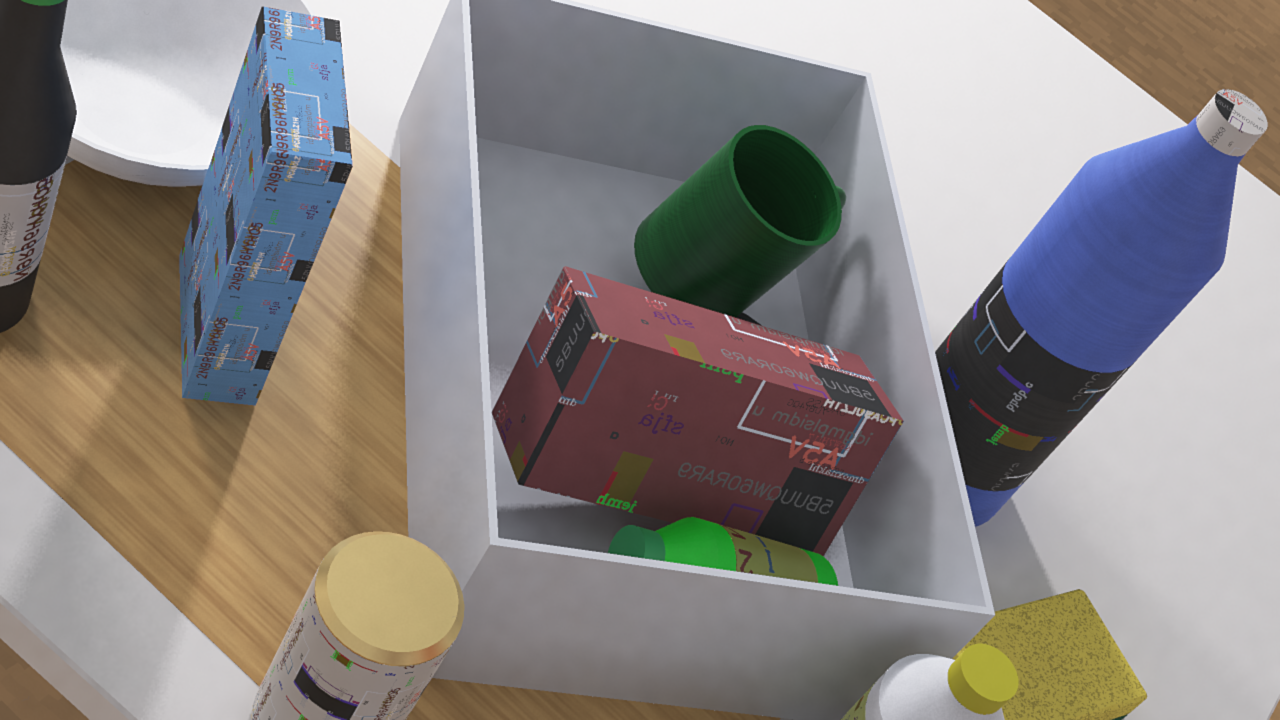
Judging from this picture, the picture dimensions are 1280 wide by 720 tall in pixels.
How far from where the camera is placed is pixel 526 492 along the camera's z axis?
106.8 cm

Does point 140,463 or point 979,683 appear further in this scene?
point 140,463

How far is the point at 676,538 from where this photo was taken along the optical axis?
99.5cm

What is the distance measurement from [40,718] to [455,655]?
3.326ft

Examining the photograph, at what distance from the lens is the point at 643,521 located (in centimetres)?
108.7

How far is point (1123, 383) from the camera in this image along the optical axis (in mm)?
1317

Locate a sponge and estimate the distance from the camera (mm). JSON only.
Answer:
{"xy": [1062, 661], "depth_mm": 1108}

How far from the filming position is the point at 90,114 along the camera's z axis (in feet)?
3.650

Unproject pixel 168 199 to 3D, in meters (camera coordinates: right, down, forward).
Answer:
(-0.259, -0.088, 1.102)

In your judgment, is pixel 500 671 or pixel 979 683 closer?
pixel 979 683

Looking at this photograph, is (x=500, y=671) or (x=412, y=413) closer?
(x=500, y=671)

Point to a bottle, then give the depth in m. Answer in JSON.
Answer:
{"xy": [1090, 294], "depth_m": 1.030}

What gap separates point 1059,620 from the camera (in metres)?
1.127

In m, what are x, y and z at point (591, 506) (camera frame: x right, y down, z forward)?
(-0.026, 0.079, 1.079)

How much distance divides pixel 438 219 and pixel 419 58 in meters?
0.208

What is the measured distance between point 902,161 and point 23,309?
2.032ft

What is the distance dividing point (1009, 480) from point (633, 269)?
25.4 centimetres

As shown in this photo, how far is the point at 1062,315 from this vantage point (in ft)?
3.433

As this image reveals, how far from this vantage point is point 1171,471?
1.282m
